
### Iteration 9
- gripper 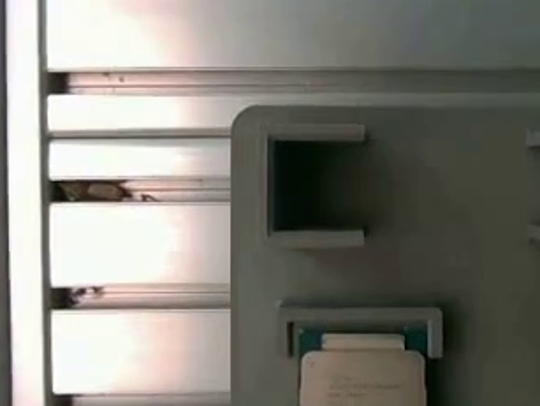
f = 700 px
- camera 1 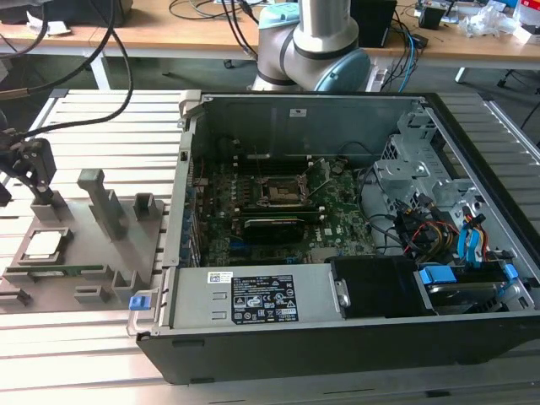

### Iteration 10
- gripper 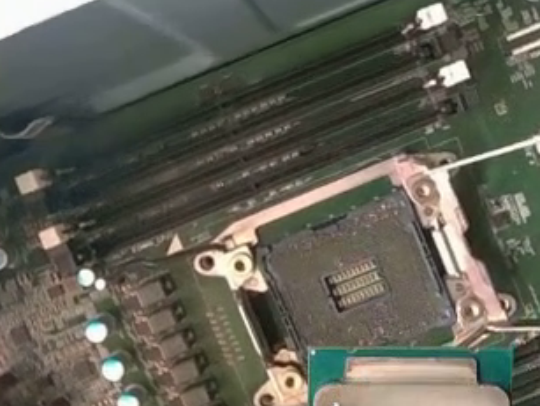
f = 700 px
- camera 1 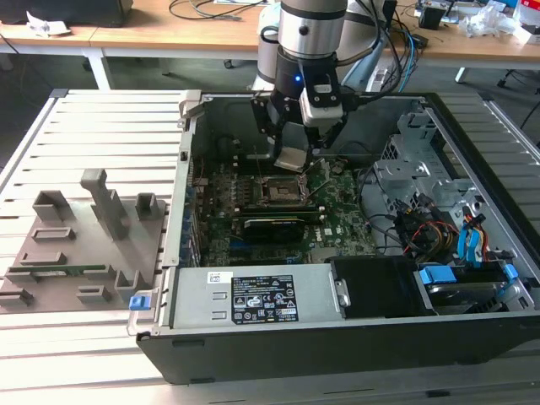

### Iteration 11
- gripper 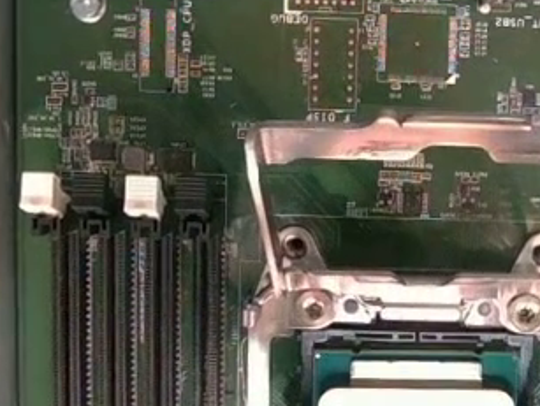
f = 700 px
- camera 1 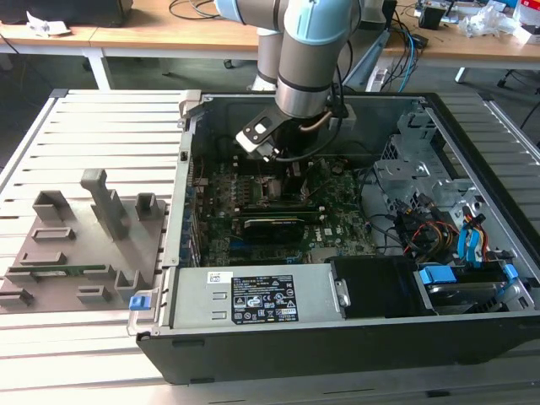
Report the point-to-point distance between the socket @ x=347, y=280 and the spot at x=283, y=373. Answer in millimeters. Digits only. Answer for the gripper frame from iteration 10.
41
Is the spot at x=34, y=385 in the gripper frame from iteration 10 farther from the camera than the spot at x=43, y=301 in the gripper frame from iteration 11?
yes
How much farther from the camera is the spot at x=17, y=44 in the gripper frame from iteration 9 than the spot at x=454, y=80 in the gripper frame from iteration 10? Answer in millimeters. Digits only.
40
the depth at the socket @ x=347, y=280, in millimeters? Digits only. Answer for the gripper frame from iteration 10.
255
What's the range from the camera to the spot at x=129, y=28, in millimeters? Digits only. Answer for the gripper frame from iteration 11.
160
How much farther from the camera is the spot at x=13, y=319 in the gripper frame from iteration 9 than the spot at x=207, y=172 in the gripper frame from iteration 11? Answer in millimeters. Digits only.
112
